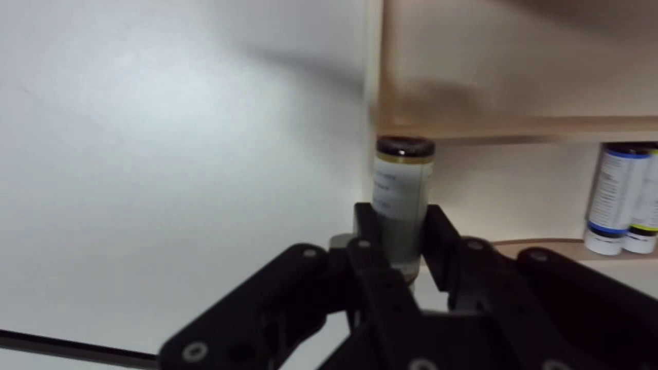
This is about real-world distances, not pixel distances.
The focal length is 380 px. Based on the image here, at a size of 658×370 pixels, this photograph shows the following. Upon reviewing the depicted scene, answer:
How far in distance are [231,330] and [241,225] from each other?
0.18 meters

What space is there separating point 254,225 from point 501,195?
0.17m

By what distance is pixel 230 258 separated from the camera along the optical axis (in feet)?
0.91

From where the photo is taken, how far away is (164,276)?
279mm

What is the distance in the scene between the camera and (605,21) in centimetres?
22.2

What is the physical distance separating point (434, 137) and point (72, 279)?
27.5cm

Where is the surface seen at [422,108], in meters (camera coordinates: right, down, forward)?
(0.057, -0.049, 0.236)

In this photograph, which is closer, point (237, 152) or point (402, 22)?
point (402, 22)

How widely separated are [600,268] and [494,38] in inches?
7.73

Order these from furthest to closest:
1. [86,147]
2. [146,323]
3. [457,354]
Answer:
1. [146,323]
2. [86,147]
3. [457,354]

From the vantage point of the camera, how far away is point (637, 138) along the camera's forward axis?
236mm

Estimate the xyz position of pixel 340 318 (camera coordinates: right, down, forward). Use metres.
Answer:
(0.007, 0.106, 0.305)

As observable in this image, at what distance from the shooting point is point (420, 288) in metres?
0.29

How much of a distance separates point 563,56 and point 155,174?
0.873 ft

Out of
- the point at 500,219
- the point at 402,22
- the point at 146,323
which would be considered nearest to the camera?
the point at 402,22

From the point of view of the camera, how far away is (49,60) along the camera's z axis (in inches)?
8.46

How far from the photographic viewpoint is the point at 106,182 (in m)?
0.25

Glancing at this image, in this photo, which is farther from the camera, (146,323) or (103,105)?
(146,323)

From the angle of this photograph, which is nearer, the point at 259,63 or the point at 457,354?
the point at 457,354

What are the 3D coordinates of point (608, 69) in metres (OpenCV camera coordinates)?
(0.172, -0.073, 0.234)

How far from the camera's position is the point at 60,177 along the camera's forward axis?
24.3cm

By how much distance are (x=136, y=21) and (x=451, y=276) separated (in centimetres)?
20.9

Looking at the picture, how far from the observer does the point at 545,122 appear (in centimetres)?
24.4
